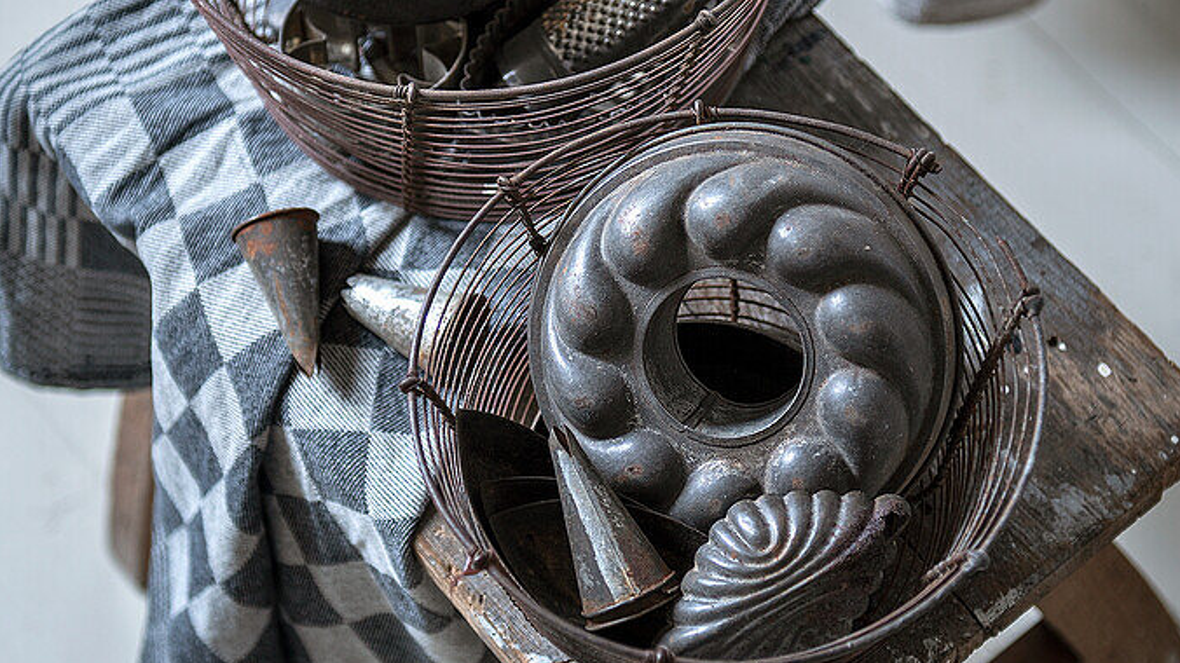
### Compute the depth of the metal baking tin near (x=737, y=278) in camera coordinates. No need to be exact. Write numbers in words.
one hundred thirteen centimetres

### Compute the depth of the shell-shaped baking mold near (x=784, y=573) in camera coordinates. No need to be exact. Write numbers in words.
one hundred nine centimetres

### Compute the depth of the surface at (x=219, y=192) in camera coordinates. No need to be exact. Write numbers in words.
one hundred thirty-three centimetres

### Compute the depth of the checked cloth in camera coordinates. No need to be exact. Write numbers in words.
one hundred twenty-nine centimetres

